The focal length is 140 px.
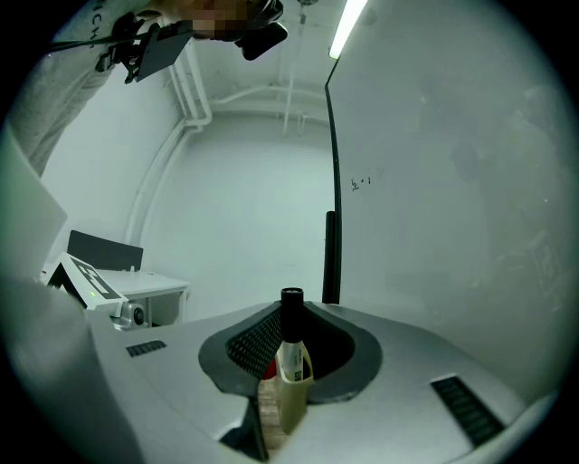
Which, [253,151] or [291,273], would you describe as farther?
[253,151]

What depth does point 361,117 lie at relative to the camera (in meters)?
0.18

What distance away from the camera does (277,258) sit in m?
1.44

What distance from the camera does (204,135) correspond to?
1.70 m

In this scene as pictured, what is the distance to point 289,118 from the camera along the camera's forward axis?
78.82 inches

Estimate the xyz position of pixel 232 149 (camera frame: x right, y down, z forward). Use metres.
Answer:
(-0.843, -1.159, 1.690)

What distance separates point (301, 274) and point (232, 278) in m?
0.74

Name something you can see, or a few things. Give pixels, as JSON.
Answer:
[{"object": "marker", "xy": [293, 355]}]

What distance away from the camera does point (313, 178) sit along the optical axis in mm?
1746

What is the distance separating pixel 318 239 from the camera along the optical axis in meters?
1.56

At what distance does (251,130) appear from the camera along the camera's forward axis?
1827 mm

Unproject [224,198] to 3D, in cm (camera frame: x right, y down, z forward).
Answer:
(-79.4, -40.0, 151.5)

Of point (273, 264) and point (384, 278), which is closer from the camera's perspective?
point (384, 278)

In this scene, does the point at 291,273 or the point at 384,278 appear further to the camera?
the point at 291,273

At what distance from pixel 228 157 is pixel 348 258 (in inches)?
80.38

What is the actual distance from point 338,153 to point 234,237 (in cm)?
139.0

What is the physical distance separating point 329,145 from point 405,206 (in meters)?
2.34

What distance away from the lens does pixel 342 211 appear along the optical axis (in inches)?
9.00
